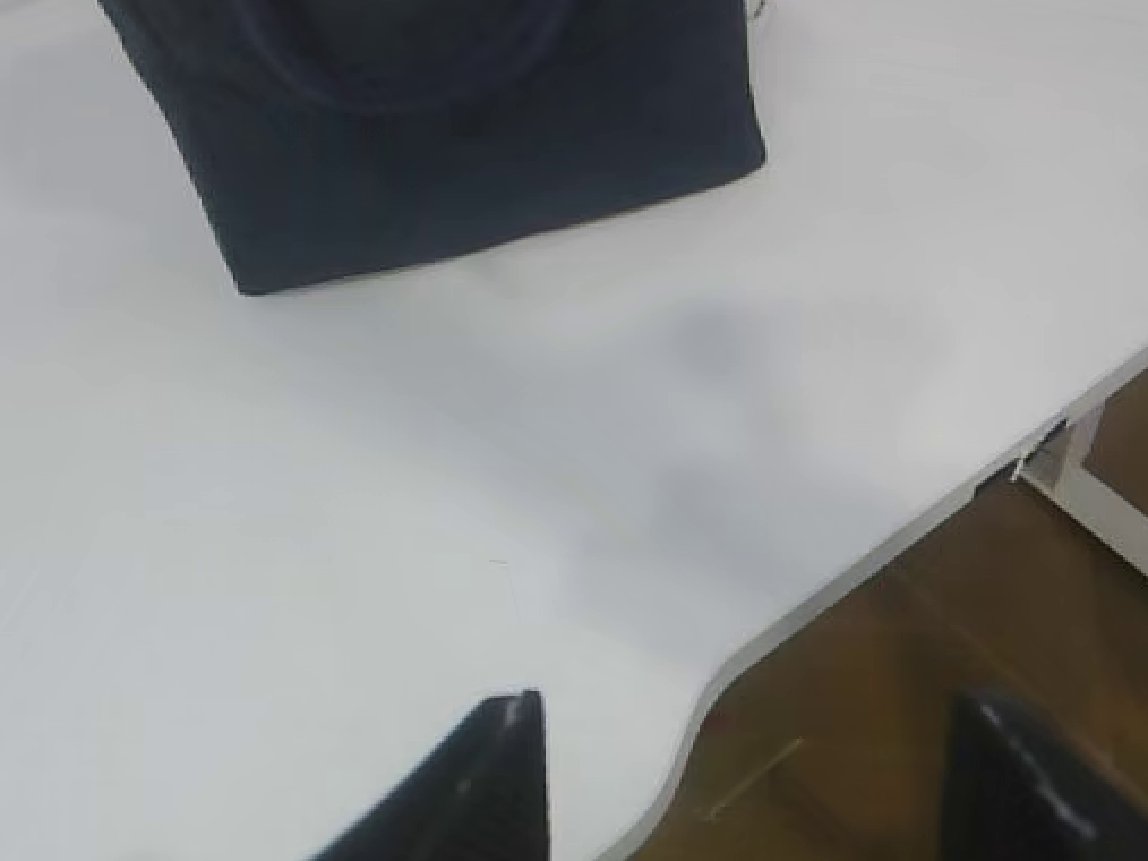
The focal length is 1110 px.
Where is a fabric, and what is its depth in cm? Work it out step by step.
Pixel: (370, 121)
Edges: (173, 133), (757, 133)
Apparent span = 757 - 173 = 584 px
Physical span ~ 21.9 cm
Distance from the camera = focal length * physical span / apparent span = 1110 * 21.9 / 584 = 41.6 cm
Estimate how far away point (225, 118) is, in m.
0.384
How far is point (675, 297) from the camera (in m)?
0.435
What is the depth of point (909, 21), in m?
0.537
